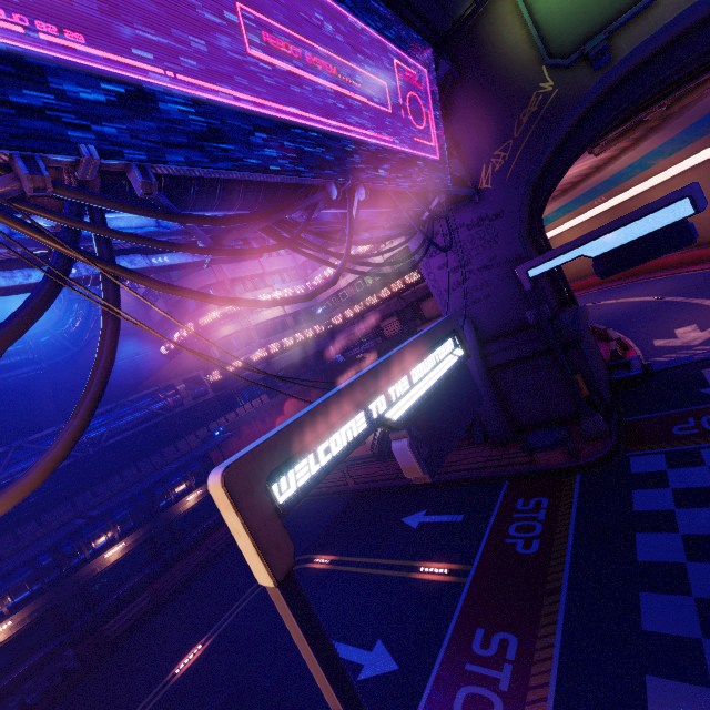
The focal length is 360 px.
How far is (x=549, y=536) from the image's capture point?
34.5 feet

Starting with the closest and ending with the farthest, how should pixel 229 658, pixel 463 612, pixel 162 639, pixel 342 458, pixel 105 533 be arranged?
pixel 342 458
pixel 463 612
pixel 229 658
pixel 162 639
pixel 105 533

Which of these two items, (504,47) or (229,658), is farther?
(504,47)

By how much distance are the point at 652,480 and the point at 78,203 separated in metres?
14.9

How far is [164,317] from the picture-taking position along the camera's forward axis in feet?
111

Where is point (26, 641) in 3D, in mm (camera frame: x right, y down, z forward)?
(-16316, 14225, 17609)

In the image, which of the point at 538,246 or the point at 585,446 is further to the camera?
the point at 538,246

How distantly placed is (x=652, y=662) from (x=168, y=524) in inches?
978

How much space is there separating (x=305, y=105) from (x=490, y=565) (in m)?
12.6

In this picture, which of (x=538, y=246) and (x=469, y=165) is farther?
(x=538, y=246)

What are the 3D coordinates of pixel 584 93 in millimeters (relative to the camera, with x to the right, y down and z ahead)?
(8061, -9193, 12492)

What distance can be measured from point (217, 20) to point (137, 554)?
26.4 meters

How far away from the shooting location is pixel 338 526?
17.2 meters

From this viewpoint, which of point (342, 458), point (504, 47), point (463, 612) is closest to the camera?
point (342, 458)

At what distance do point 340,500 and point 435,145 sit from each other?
689 inches

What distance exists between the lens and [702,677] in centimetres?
609

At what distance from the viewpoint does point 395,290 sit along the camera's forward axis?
33.3 m

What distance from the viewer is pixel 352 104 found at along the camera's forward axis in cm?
774

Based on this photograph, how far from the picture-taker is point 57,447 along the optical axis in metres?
3.63

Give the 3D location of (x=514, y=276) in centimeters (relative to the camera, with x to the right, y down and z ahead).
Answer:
(702, -345, 1566)

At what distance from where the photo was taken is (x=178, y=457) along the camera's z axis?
2441 cm

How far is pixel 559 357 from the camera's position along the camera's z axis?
13.8 metres

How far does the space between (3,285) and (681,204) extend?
52.9 ft
